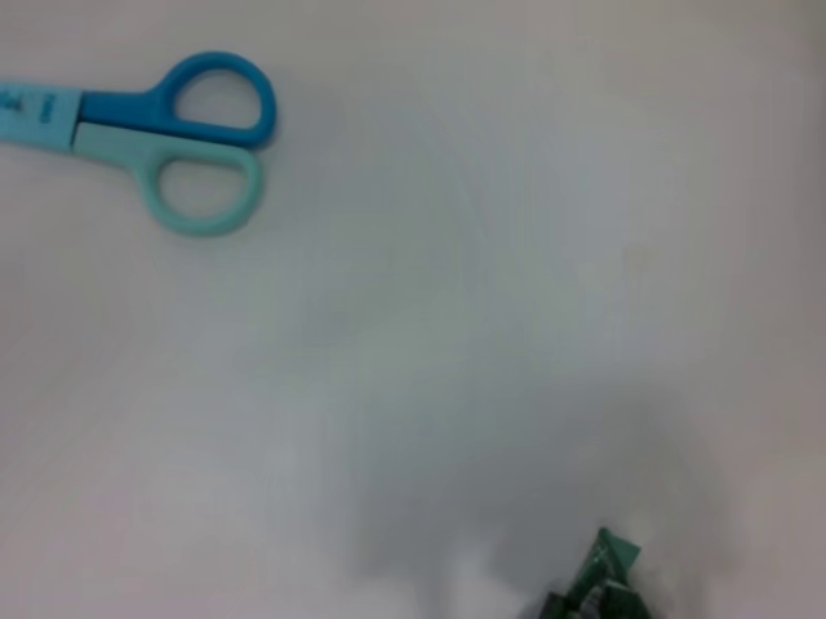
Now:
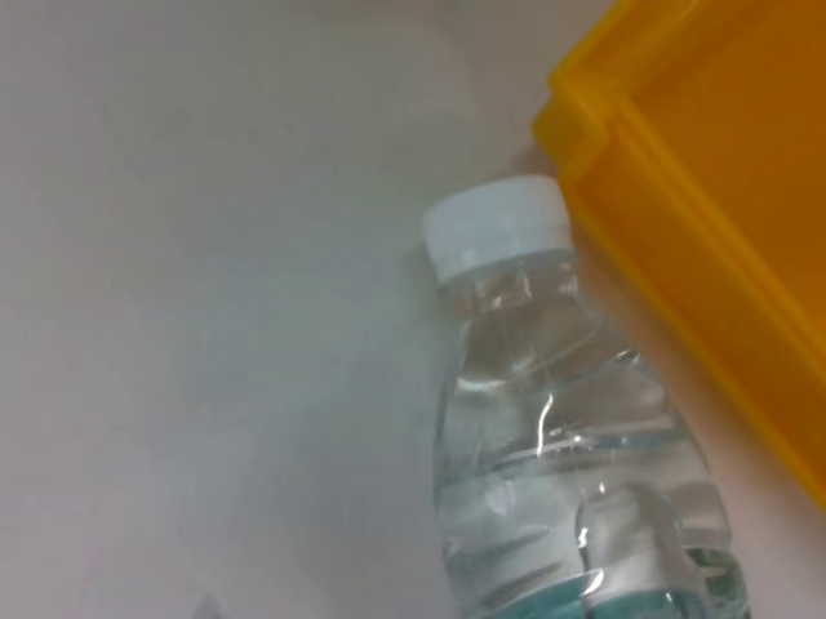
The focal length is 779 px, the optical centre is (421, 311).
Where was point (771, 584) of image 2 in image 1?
out of view
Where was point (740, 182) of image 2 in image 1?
out of view
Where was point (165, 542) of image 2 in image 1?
out of view
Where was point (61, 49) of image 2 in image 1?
[688, 355]
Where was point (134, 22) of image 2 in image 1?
[751, 332]
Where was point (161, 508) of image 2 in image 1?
out of view
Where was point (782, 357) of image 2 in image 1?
out of view
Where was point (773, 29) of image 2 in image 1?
out of view
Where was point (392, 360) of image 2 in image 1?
out of view
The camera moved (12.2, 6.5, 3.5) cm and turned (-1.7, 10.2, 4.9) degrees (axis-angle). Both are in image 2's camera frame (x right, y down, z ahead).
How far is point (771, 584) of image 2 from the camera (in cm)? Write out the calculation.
In image 1: out of view, so can't triangulate
Depth by eye ≈ 20.3 cm
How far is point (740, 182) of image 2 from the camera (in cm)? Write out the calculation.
In image 1: out of view, so can't triangulate
Depth by eye ≈ 21.4 cm
